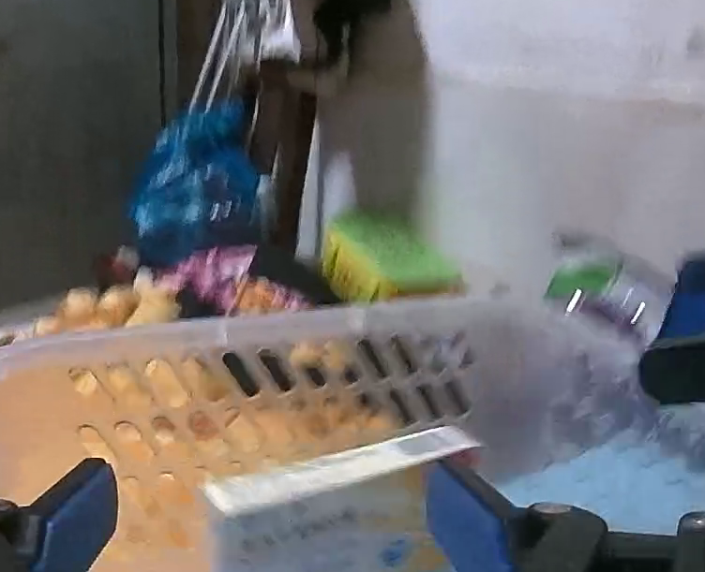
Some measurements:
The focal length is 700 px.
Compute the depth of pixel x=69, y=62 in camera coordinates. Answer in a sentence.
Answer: The depth of pixel x=69, y=62 is 225.1 cm.
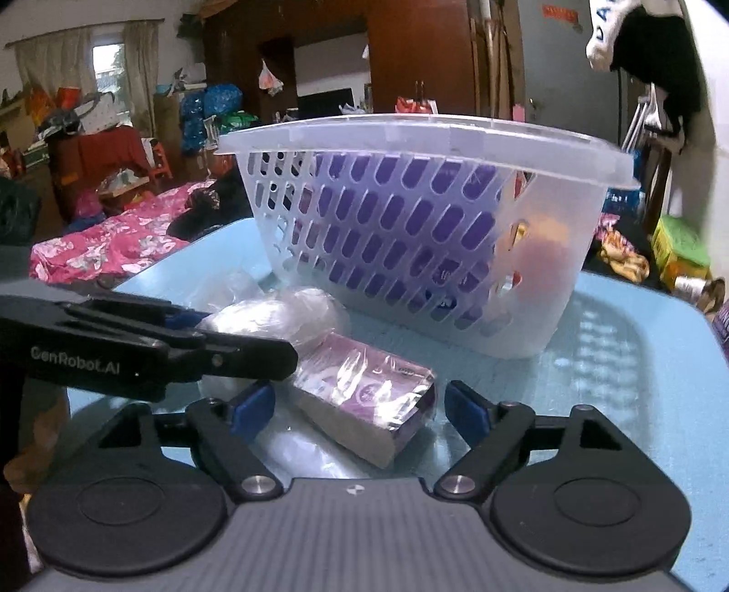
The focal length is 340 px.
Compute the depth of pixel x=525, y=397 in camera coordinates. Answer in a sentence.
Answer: The depth of pixel x=525, y=397 is 16.3 cm.
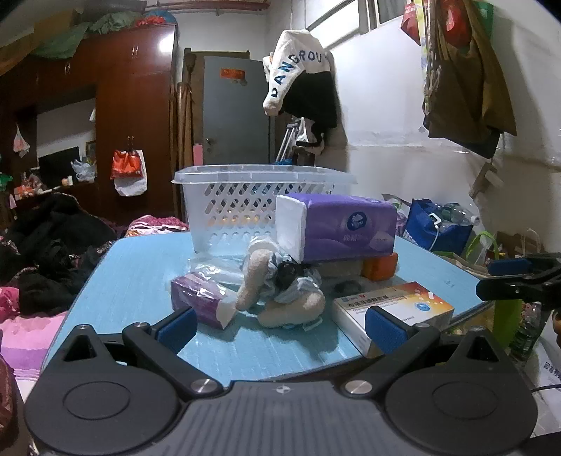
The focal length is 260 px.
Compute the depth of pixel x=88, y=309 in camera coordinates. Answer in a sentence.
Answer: The depth of pixel x=88, y=309 is 23.5 cm.
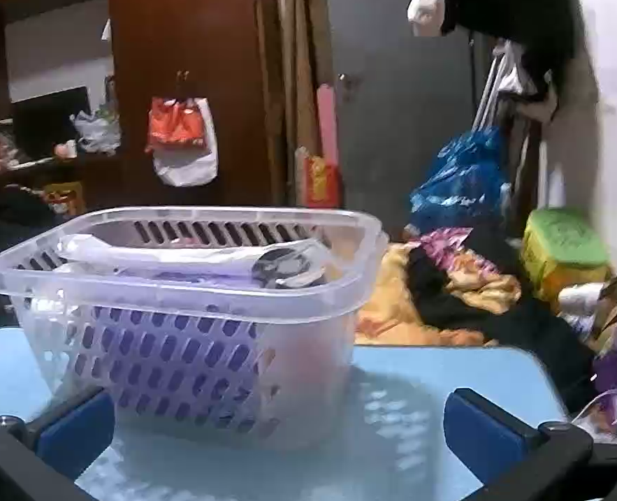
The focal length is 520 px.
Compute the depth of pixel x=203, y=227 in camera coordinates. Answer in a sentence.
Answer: The depth of pixel x=203, y=227 is 47.0 cm.
